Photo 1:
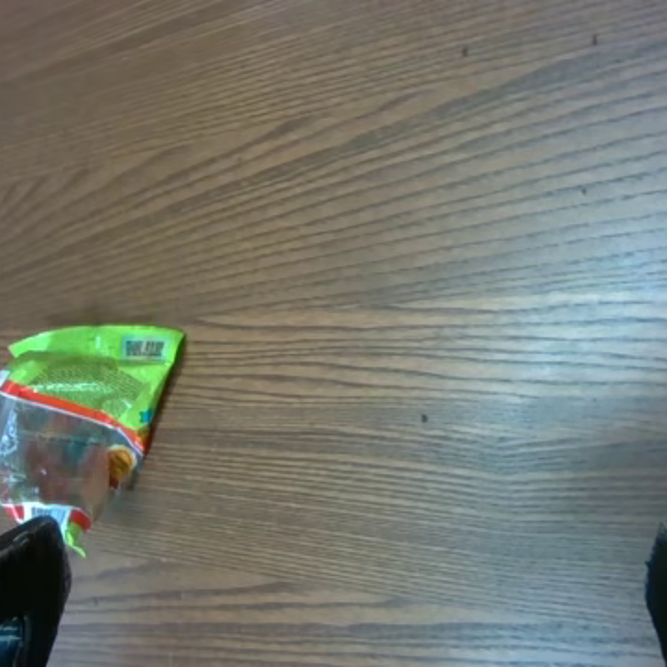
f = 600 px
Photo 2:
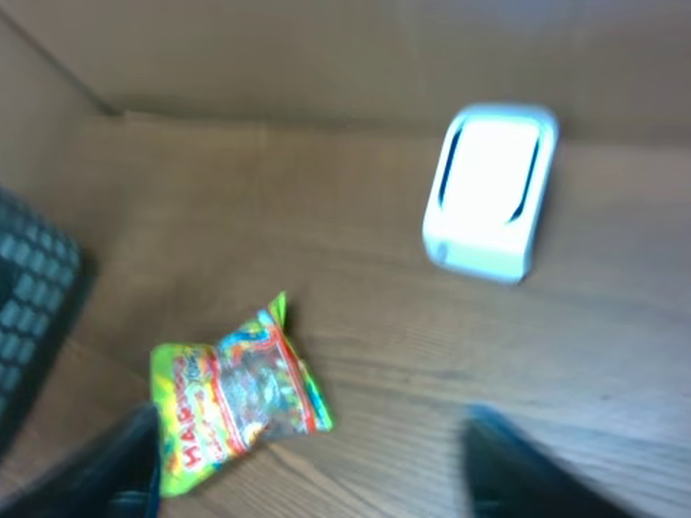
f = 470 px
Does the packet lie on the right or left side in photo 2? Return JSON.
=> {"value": "left"}
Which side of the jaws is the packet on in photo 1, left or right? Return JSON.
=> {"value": "left"}
